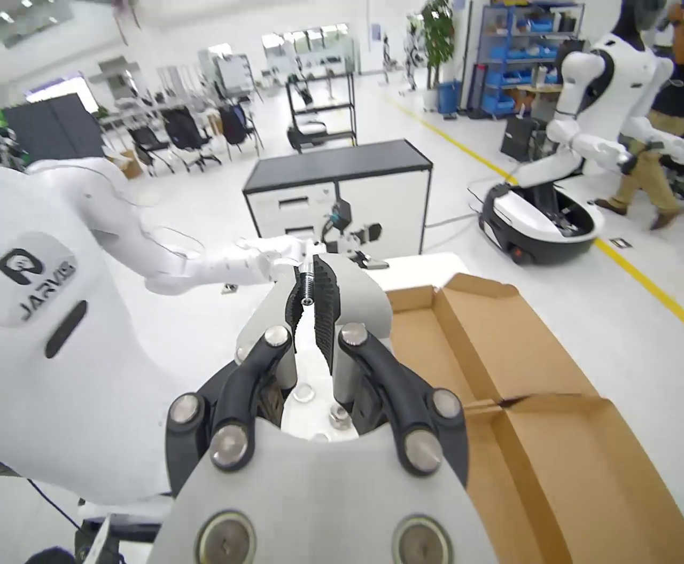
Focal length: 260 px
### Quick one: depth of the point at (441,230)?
Roughly 81.1in

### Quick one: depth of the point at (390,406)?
Roughly 2.7in

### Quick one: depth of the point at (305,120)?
Roughly 138.0in

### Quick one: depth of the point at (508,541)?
Roughly 13.8in

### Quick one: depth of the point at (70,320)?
Roughly 10.9in

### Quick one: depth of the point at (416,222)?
Roughly 43.6in

